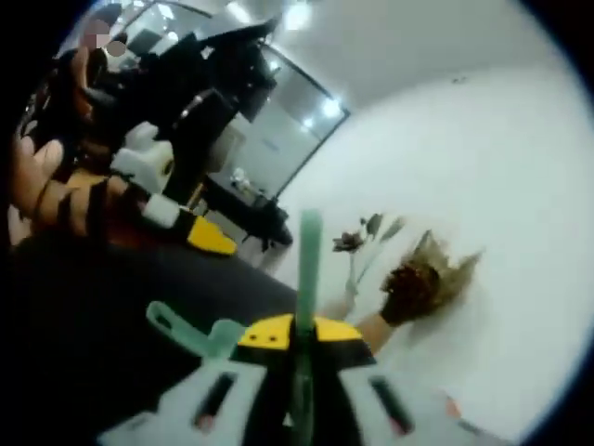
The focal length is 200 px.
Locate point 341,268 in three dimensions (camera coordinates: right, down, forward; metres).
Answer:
(0.141, 0.174, 0.730)

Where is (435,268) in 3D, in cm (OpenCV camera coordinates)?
(29.0, 9.8, 35.4)

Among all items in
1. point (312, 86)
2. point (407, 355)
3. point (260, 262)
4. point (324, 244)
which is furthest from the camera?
point (312, 86)

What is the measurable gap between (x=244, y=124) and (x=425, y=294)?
238.4 centimetres

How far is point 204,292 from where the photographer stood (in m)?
0.274

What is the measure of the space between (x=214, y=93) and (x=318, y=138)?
1.739m

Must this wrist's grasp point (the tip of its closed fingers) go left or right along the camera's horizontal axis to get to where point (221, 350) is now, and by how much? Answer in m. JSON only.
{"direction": "left", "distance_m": 0.107}

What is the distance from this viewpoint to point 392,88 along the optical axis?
1.410m

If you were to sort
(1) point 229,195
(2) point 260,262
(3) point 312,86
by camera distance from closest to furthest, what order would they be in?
(1) point 229,195
(2) point 260,262
(3) point 312,86

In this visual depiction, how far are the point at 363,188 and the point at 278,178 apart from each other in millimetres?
1532

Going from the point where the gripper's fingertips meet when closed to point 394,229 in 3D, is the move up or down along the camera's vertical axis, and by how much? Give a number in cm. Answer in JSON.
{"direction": "up", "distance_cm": 4.2}

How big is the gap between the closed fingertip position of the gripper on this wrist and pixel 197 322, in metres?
0.191

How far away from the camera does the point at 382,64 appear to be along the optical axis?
1199 mm

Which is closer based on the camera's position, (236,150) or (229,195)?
(229,195)

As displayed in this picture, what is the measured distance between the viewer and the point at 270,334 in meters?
0.077

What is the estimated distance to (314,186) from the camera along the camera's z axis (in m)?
1.563

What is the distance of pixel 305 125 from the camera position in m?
2.208

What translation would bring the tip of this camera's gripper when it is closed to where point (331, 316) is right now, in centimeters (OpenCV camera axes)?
(5.0, 15.3, 27.6)

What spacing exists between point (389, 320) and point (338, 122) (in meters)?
2.475

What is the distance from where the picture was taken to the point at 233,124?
2.006 metres

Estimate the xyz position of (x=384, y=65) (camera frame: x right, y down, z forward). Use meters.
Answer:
(0.713, -1.410, 1.198)

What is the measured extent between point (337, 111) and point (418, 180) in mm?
2041

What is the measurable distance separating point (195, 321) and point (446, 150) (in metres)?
0.920

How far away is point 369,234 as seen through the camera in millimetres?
424

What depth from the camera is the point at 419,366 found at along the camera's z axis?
0.944 ft

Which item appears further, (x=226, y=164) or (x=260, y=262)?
(x=226, y=164)
